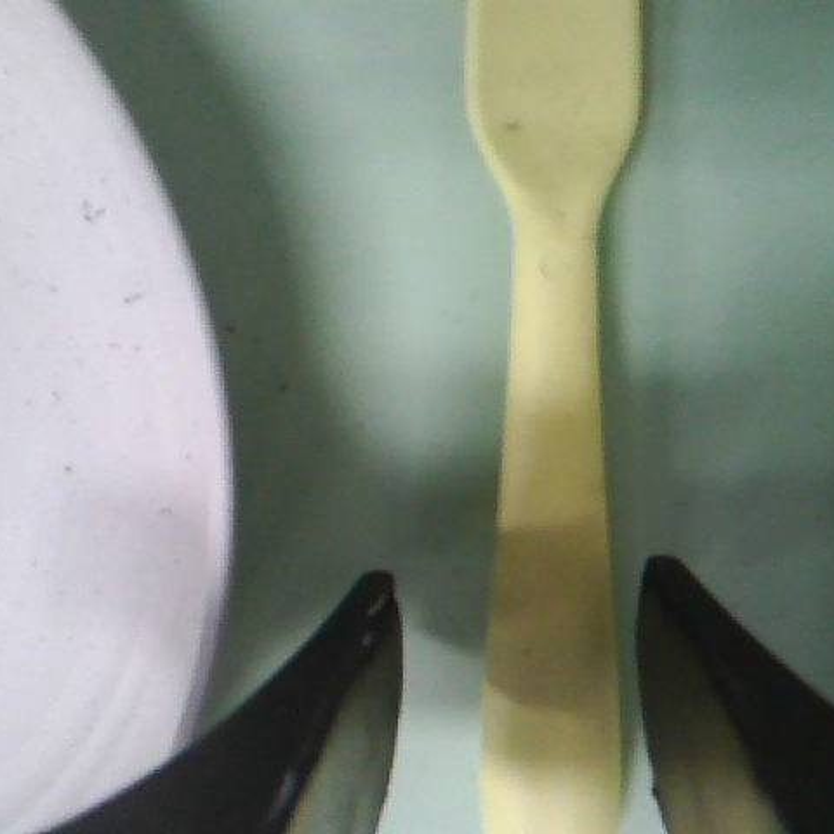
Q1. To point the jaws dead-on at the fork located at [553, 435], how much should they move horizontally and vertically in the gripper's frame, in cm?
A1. right by 0.2 cm; up by 2.2 cm

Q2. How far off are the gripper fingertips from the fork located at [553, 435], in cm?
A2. roughly 2.8 cm

